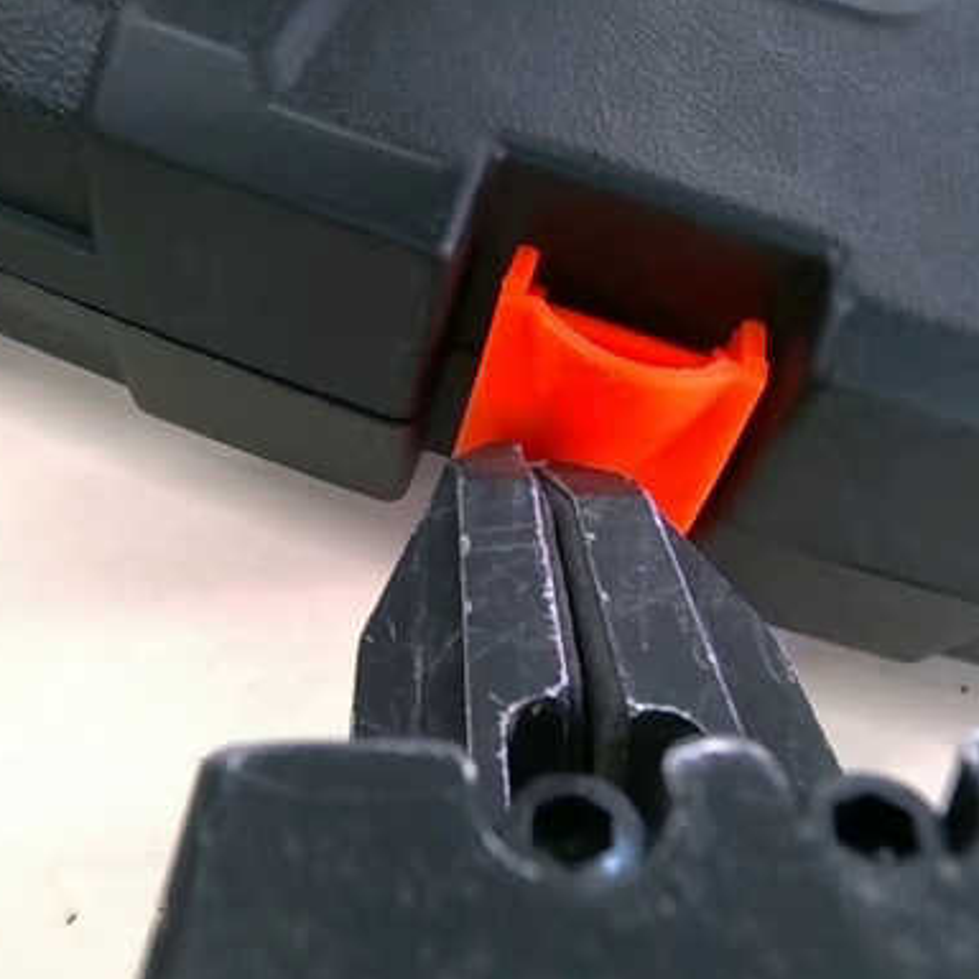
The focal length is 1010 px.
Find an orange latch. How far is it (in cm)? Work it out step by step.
Location: (623, 391)
Endpoints: (483, 348), (742, 434)
Apparent span = √((742 - 483)² + (434 - 348)²) = 273 px
Physical span ≈ 2.8 cm
Distance from the camera = focal length · physical span / apparent span = 1010 · 2.8 / 273 = 10.4 cm
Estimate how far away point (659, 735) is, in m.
0.06
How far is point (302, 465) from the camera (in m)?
0.14
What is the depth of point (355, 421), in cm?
12.5
